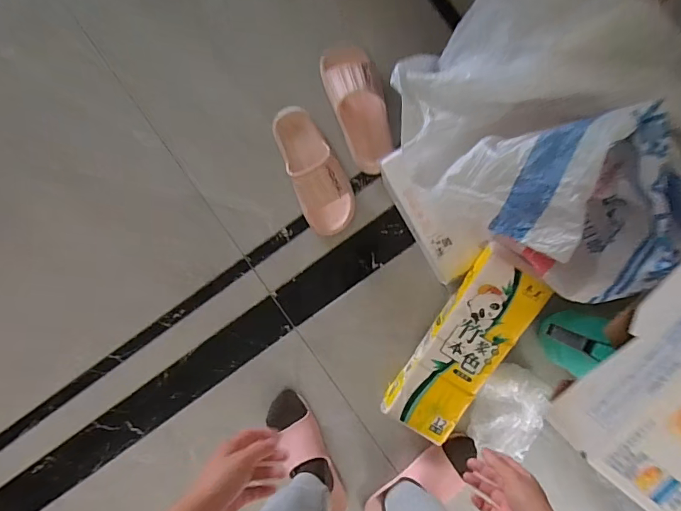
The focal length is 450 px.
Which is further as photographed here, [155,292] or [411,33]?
[155,292]

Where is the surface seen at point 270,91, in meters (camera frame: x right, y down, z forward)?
(-0.154, -0.360, 0.985)

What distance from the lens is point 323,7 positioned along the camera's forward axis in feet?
3.063

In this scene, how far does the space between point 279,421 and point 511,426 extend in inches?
17.68

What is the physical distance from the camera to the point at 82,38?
955 mm

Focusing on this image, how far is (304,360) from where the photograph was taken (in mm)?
943

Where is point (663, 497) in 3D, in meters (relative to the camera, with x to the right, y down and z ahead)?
(0.335, 0.252, 0.467)

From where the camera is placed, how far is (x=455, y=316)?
0.792 m

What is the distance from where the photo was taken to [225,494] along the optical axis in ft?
1.387

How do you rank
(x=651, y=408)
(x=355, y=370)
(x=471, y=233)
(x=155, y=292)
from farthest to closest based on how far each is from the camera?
(x=155, y=292), (x=355, y=370), (x=471, y=233), (x=651, y=408)

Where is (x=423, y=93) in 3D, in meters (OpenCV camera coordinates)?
(0.119, -0.232, 0.643)

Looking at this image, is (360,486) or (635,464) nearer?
(635,464)

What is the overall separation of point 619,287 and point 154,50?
0.979 meters

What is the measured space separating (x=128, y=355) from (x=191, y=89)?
59.1cm

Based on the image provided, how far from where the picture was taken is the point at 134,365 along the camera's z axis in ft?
3.129

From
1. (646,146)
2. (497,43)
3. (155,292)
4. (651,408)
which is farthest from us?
(155,292)

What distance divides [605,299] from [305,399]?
23.51 inches

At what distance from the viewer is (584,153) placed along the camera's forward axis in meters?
0.532

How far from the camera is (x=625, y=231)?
0.571 metres

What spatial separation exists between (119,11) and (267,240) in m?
0.586

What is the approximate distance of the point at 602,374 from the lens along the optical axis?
18.30 inches

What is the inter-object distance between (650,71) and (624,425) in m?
0.421

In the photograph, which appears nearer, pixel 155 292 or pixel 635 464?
pixel 635 464
